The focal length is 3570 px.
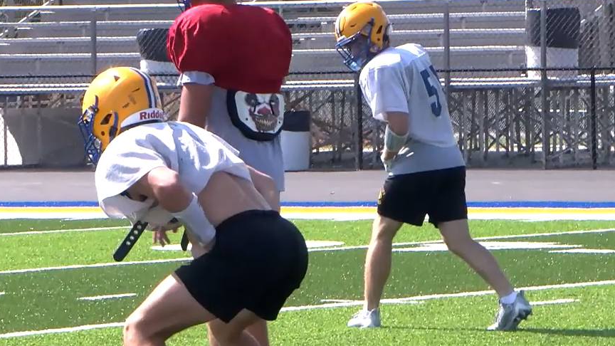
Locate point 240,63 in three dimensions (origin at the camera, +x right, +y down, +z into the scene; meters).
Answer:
(-0.24, -0.39, 12.81)

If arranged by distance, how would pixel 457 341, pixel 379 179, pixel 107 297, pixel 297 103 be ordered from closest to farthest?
pixel 457 341 < pixel 107 297 < pixel 379 179 < pixel 297 103

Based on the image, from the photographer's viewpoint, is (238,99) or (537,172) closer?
(238,99)

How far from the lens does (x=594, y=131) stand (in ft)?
153

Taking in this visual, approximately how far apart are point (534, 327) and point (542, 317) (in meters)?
0.87

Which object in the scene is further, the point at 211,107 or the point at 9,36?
the point at 9,36

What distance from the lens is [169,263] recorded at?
978 inches

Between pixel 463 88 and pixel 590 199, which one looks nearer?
pixel 590 199

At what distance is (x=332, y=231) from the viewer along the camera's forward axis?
99.6ft

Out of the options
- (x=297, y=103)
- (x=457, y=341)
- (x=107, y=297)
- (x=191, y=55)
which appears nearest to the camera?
(x=191, y=55)

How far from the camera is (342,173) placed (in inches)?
1860

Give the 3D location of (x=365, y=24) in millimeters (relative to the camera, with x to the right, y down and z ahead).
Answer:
(273, -699, 16837)

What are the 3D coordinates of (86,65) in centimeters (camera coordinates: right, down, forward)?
(-331, -161, 5345)

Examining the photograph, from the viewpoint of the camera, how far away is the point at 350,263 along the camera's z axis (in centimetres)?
2473

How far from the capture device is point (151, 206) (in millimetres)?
10732

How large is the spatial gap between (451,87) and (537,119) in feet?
5.75

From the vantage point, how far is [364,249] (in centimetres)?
2688

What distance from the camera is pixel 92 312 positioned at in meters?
19.6

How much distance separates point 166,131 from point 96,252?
16126mm

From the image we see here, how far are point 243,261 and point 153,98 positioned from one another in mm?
964

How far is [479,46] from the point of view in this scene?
50.7 m

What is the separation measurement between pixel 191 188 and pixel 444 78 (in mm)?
37856

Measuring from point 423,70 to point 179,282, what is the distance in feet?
20.5
